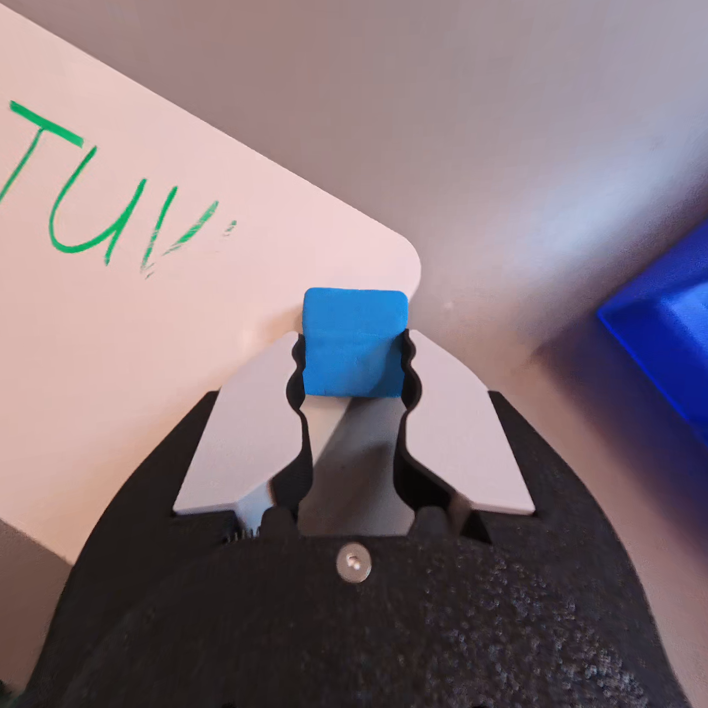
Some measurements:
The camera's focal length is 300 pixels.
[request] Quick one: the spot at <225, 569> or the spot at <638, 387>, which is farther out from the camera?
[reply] The spot at <638, 387>
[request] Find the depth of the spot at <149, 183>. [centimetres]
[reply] 16.4 cm
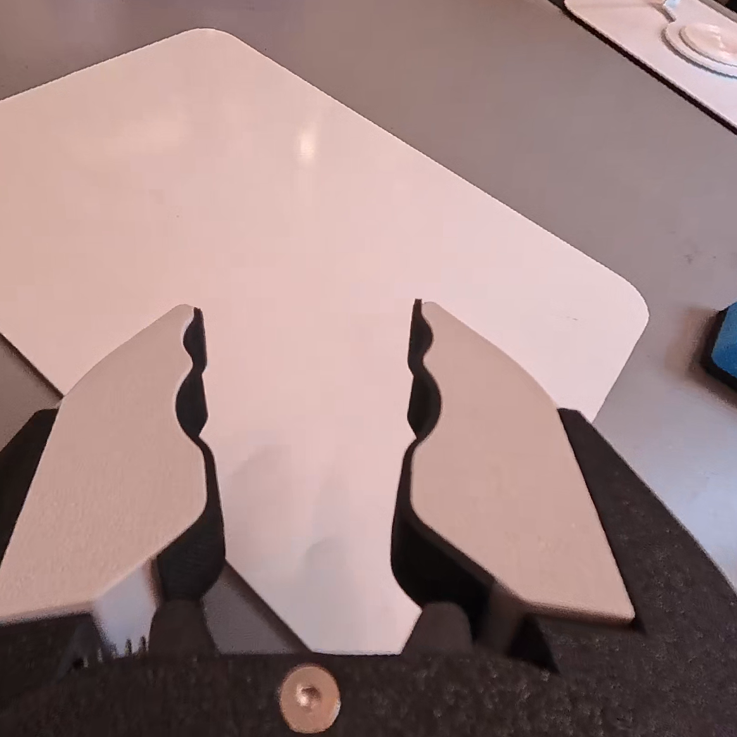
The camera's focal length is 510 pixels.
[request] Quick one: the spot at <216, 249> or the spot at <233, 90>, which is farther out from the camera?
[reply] The spot at <233, 90>
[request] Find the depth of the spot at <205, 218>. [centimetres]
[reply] 23.3 cm
